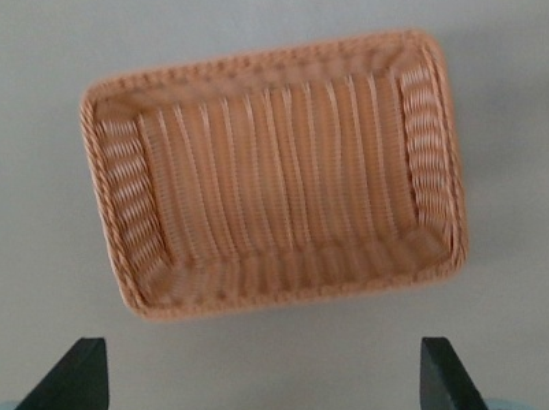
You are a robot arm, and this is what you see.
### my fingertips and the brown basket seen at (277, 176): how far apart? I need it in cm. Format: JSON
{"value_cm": 39.6}

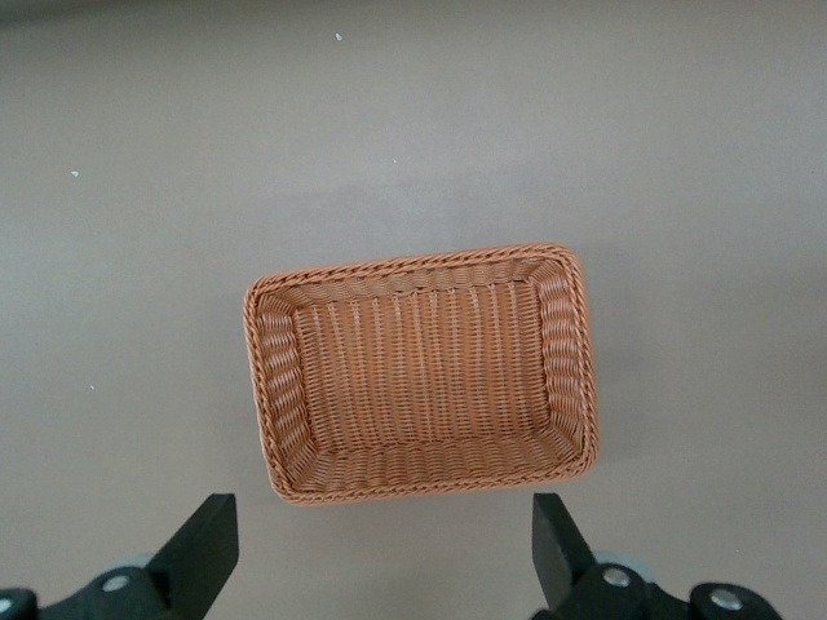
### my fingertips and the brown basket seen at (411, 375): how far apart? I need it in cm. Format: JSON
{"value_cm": 40.1}

